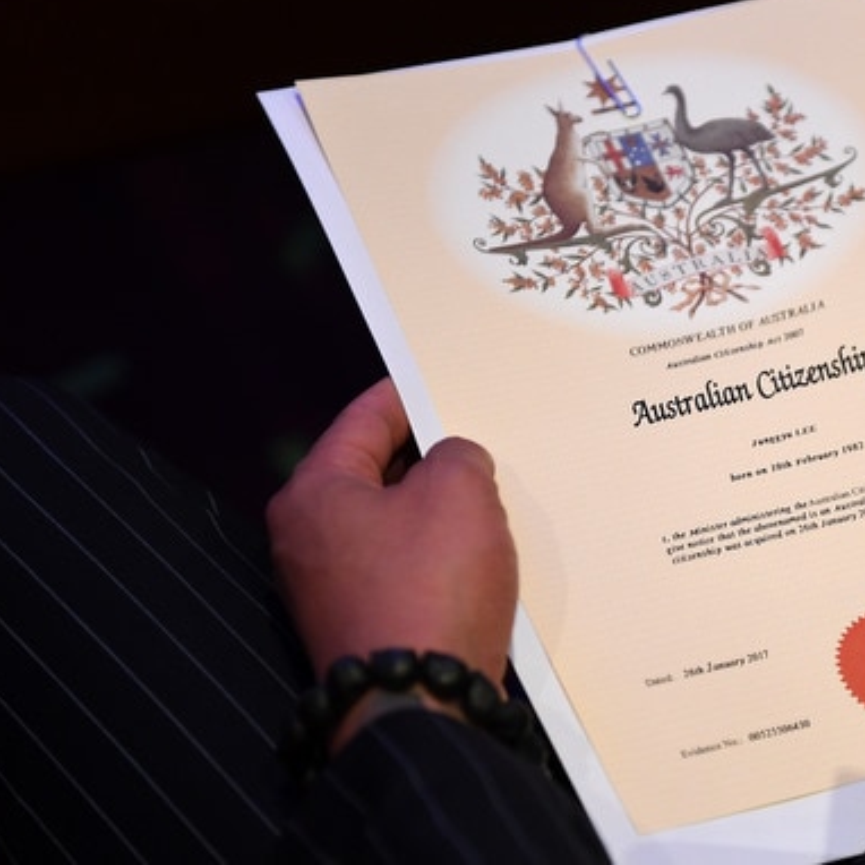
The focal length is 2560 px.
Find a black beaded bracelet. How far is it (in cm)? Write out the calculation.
Pixel: (404, 680)
Opposite edges: (297, 707), (521, 703)
Size in the image = sqrt((521 - 297)^2 + (707 - 703)^2) = 224 px
True size ≈ 7.5 cm
Depth = focal length * true size / size in the image = 2560 * 7.5 / 224 = 85.7 cm
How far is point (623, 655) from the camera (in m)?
0.911
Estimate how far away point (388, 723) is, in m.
0.836
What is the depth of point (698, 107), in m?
1.016
